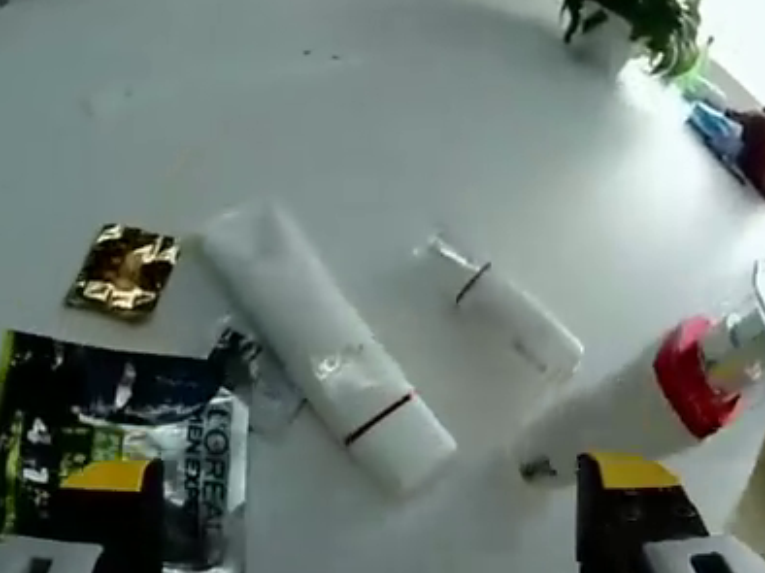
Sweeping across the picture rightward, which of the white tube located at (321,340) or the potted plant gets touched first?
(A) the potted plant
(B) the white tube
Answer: (B)
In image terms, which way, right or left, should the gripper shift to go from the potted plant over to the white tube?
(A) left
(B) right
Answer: (A)
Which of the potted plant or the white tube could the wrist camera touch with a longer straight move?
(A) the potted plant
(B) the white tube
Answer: (A)
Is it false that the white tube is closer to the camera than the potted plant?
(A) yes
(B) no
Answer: (B)
